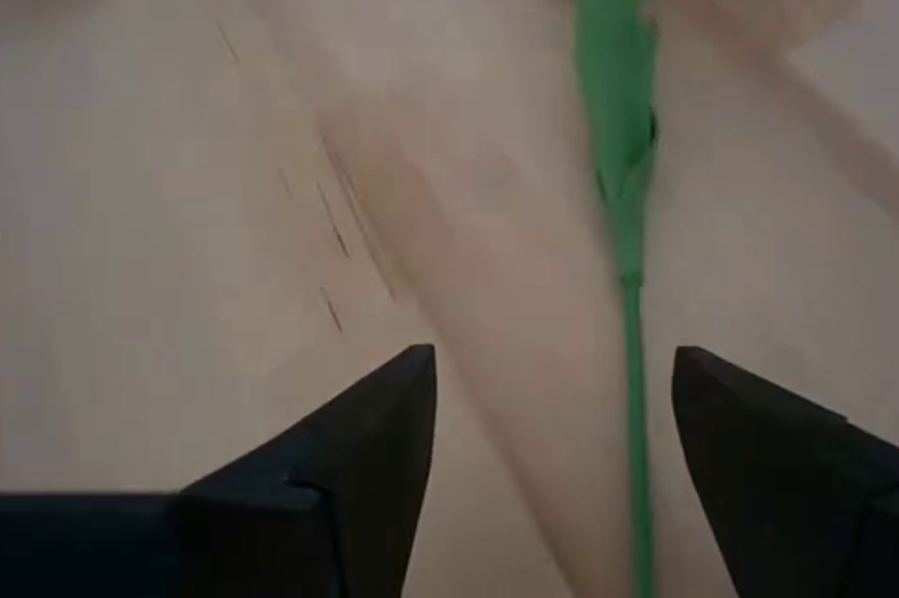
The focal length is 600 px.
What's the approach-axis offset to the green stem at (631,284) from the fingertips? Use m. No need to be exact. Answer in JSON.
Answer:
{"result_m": 0.05}
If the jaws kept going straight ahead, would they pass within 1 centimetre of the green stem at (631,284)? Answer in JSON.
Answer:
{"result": false}
